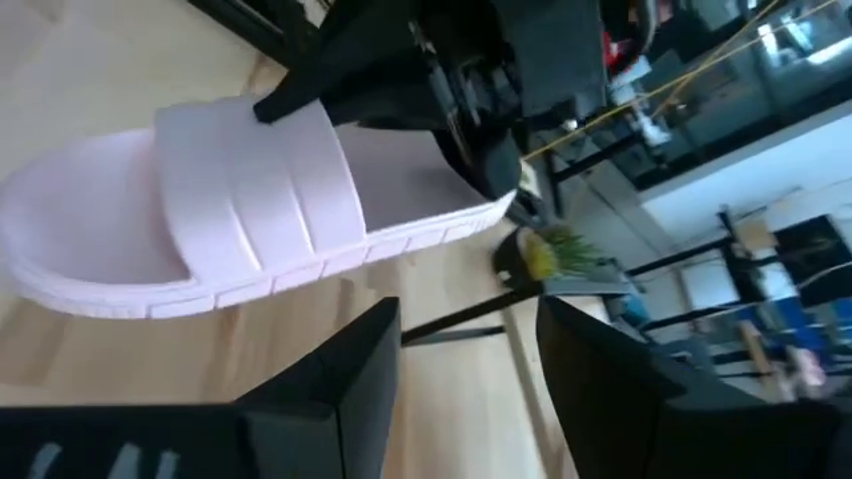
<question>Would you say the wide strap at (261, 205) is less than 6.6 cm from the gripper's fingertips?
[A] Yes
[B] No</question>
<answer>B</answer>
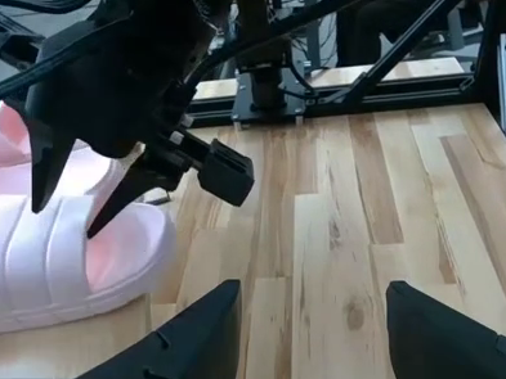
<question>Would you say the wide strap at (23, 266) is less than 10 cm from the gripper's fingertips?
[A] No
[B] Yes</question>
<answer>A</answer>
